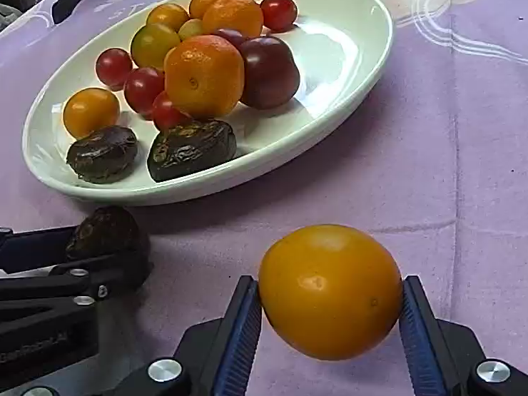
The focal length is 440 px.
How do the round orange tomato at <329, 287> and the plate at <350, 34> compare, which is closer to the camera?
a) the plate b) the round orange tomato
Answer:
b
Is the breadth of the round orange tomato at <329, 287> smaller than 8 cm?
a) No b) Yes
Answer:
b
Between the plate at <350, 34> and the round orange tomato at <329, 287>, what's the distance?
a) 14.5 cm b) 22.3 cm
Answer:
b
